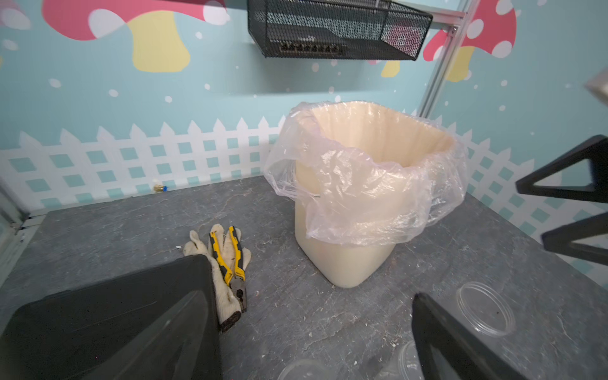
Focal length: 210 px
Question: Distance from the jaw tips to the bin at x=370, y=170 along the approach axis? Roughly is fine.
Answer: 14 cm

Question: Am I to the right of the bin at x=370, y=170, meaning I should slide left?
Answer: no

